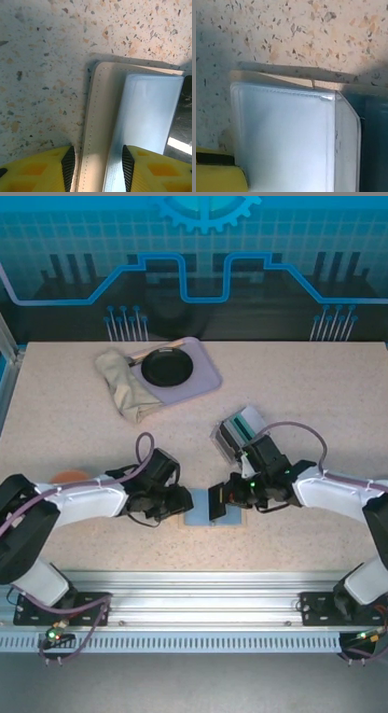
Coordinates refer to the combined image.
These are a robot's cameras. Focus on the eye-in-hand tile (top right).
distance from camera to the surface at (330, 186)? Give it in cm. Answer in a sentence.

The surface at (330, 186) is at a depth of 13.5 cm.

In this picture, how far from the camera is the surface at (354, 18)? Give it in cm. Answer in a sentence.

Measured from the camera, the surface at (354, 18) is 12.4 cm away.

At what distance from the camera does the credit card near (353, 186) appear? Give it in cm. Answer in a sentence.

The credit card near (353, 186) has a depth from the camera of 12.3 cm.

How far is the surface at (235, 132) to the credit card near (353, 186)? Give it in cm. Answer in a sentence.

As the crow flies, the surface at (235, 132) to the credit card near (353, 186) is 8.2 cm.

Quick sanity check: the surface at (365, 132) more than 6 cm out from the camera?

yes

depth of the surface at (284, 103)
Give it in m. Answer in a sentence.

Seen from the camera, the surface at (284, 103) lies at a depth of 0.152 m.

